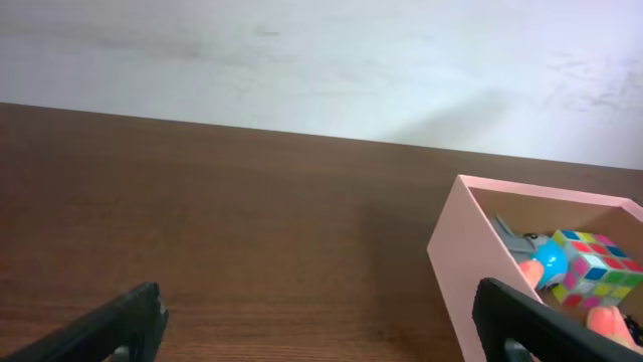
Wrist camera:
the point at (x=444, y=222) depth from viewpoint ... 14 in.
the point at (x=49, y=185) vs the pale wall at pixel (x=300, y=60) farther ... The pale wall at pixel (x=300, y=60).
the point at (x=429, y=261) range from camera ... 15 in.
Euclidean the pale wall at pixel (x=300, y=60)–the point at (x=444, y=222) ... 15 in.
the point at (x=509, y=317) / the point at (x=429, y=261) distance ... 12 in.
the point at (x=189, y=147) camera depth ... 21 in.
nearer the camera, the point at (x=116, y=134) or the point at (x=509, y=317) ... The point at (x=509, y=317).
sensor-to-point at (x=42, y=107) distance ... 23 in.
